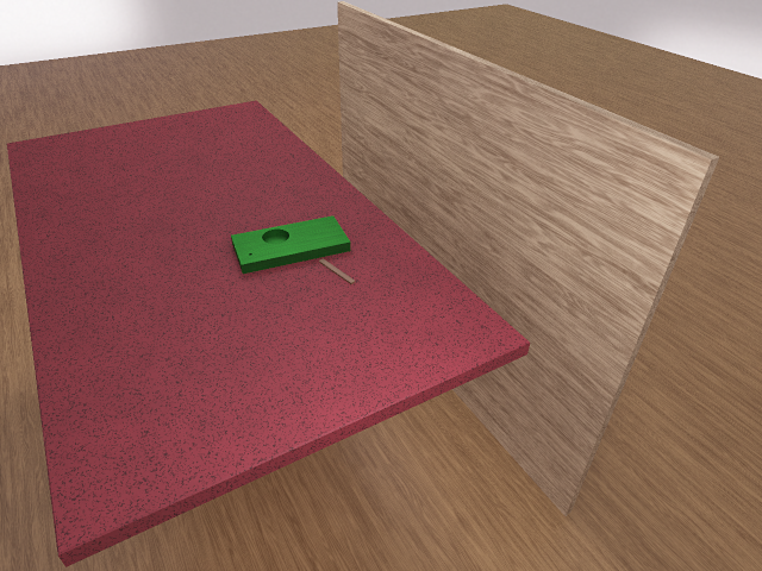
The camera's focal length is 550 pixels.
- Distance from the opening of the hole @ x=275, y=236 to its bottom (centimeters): 1.5 centimetres
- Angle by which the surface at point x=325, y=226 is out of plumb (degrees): 90°
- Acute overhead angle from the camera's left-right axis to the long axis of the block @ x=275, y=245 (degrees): 22°
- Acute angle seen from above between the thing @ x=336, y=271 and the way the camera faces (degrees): 44°
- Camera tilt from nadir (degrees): 52°
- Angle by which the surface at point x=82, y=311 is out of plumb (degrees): 90°
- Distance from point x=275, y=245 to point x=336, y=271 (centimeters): 12.9 centimetres
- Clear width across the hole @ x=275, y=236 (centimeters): 5.1 centimetres
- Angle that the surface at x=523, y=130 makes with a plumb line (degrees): 0°
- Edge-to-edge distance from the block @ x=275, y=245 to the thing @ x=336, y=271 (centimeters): 1.0 centimetres
